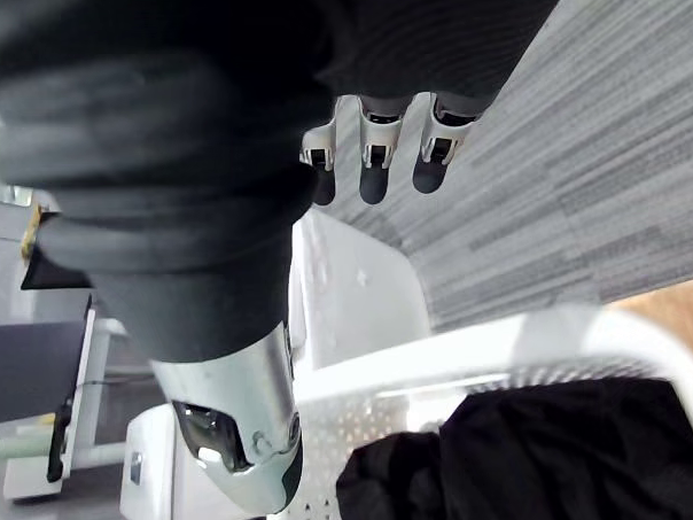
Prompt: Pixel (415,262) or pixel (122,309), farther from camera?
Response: Pixel (415,262).

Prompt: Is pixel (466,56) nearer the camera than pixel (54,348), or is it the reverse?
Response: Pixel (466,56).

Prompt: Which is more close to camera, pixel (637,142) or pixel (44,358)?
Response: Pixel (637,142).

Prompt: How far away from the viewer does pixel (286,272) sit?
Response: About 3.0 inches.

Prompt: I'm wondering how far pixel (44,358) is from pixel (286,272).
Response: About 59.8 inches.

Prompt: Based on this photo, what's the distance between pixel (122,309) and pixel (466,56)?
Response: About 3.2 inches.

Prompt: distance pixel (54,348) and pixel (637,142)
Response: About 66.3 inches.

